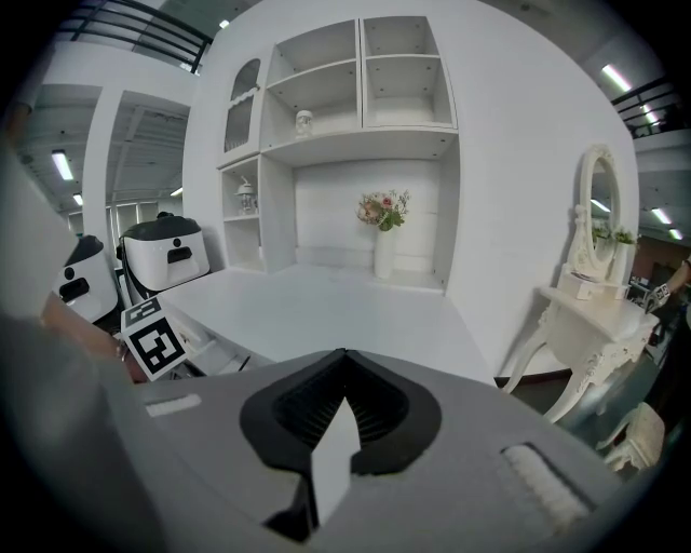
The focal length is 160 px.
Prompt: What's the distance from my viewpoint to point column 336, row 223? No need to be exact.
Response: 74 centimeters

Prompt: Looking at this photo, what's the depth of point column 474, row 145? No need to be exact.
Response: 45 centimeters

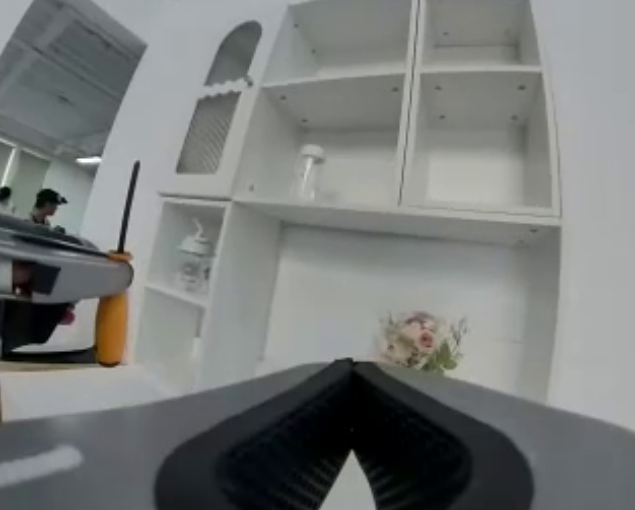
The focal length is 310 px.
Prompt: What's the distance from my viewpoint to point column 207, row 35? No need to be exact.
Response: 128 centimeters

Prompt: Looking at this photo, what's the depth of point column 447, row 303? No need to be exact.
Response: 69 centimeters

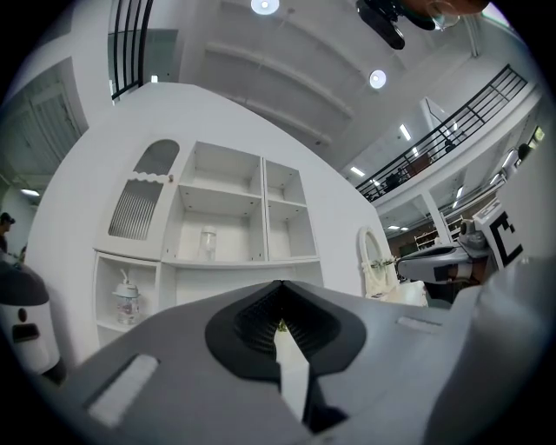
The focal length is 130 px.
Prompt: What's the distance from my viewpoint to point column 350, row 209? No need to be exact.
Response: 147 centimeters

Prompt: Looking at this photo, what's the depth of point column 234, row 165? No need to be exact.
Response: 77 centimeters

